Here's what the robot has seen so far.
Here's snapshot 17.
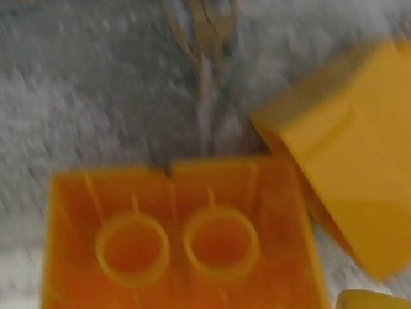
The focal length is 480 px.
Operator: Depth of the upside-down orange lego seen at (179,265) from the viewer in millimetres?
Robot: 88 millimeters
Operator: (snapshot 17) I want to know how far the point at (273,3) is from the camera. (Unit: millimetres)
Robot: 106 millimeters
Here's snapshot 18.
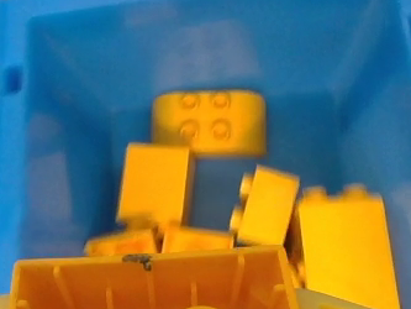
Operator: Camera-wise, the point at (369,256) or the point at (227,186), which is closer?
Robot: the point at (369,256)
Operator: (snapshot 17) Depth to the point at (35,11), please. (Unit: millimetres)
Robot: 101 millimeters
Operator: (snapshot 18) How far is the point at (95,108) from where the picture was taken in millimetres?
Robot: 245 millimeters
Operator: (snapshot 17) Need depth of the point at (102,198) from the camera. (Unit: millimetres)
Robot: 92 millimeters
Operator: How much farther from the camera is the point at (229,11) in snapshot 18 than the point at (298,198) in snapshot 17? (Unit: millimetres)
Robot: 99 millimeters
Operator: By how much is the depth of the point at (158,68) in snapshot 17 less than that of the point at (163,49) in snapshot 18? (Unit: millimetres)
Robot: 105 millimeters
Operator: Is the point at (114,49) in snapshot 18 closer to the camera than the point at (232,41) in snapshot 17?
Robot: nope
